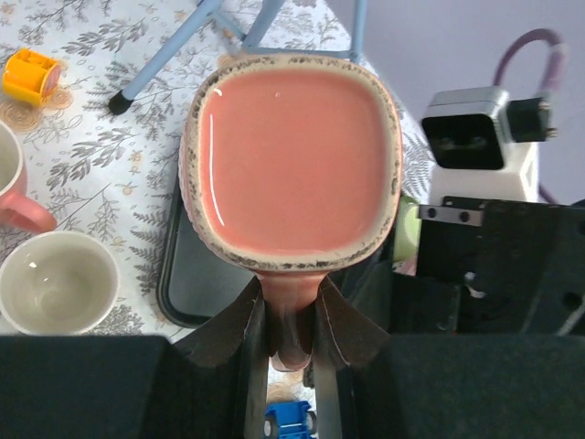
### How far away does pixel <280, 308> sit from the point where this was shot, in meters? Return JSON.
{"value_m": 0.111}

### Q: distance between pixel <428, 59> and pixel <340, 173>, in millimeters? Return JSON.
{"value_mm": 682}

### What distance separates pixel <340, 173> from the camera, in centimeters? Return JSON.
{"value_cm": 8.9}

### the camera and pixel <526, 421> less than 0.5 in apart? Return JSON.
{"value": false}

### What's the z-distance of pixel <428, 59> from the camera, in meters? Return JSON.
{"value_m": 0.676}

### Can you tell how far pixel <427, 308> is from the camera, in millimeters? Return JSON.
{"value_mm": 217}

